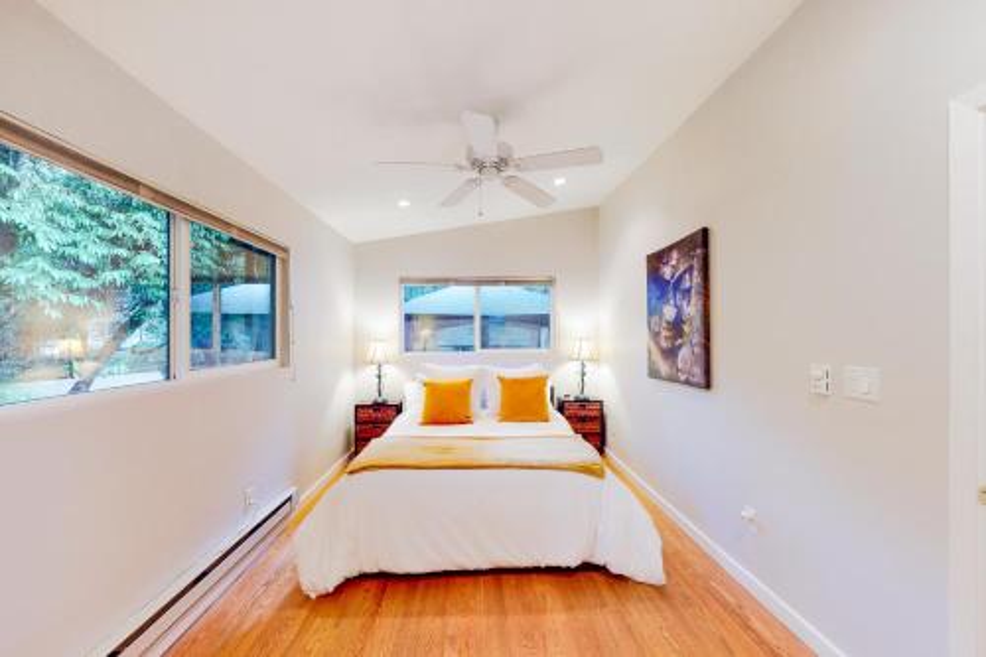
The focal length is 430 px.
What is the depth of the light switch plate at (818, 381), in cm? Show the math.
Opposite edges: (820, 363), (820, 395)
Physical size ≈ 13.0 cm
Size in pixels = 395 − 363 = 32 px
Distance = focal length × physical size ÷ size in pixels = 430 × 13.0 ÷ 32 = 174.7 cm
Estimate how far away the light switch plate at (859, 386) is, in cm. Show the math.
Opposite edges: (843, 383), (880, 383)
Physical size ≈ 13.8 cm
Size in pixels = 880 − 843 = 37 px
Distance = focal length × physical size ÷ size in pixels = 430 × 13.8 ÷ 37 = 160.4 cm
